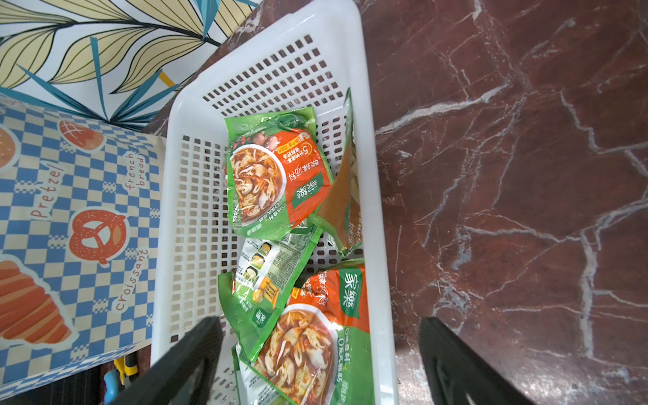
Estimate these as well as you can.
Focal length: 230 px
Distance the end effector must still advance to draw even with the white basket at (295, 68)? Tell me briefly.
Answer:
Around 21.6cm to go.
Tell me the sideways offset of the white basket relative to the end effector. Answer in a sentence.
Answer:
That's 2.7cm left.
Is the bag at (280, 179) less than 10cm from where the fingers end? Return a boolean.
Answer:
false
